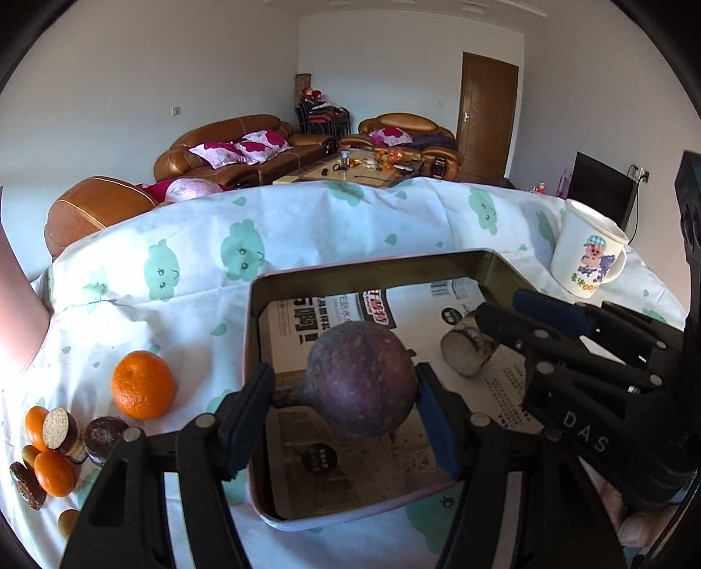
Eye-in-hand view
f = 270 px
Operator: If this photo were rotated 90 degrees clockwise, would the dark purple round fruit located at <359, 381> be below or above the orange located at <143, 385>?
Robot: Below.
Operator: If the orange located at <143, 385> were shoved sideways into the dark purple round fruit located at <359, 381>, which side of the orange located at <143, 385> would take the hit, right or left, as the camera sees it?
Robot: Right.
